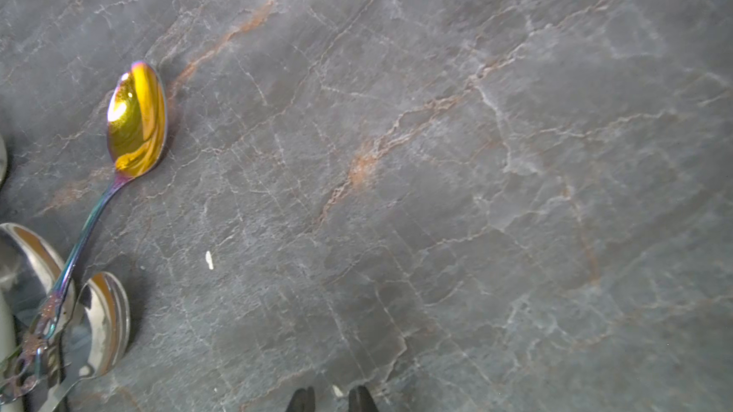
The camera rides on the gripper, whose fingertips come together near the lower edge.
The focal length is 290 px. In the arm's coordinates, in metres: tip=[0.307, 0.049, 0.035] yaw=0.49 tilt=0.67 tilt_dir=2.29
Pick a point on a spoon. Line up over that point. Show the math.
Spoon: at (136, 113)
Going straight down, the gripper lands at: (345, 378)
Offset right in the image ≈ -0.101 m
Offset up in the image ≈ 0.115 m
Image right, in the arm's axes = (cos(yaw), sin(yaw)) = (cos(0.49), sin(0.49)) = (0.882, 0.471)
Image up, in the arm's axes = (-sin(yaw), cos(yaw)) = (-0.471, 0.882)
Move = offset right × image right + offset up × image up = -0.101 × (0.882, 0.471) + 0.115 × (-0.471, 0.882) = (-0.143, 0.054) m
New position = tip + move = (0.307, 0.049) + (-0.143, 0.054) = (0.164, 0.103) m
Distance to move = √((-0.143)² + 0.054²) = 0.153 m
Lined up before the move (within 0.02 m)? 0.153 ≥ 0.02, so no
